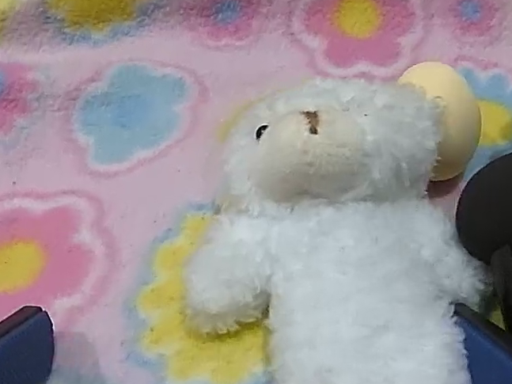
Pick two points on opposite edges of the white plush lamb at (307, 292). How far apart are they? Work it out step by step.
Actual size: about 7.1 cm
Edges: (190, 321), (467, 254)
Size in pixels = sqrt((467 - 190)^2 + (321 - 254)^2) = 285 px
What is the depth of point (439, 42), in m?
0.251
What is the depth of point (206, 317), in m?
0.139
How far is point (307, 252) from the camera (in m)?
0.130
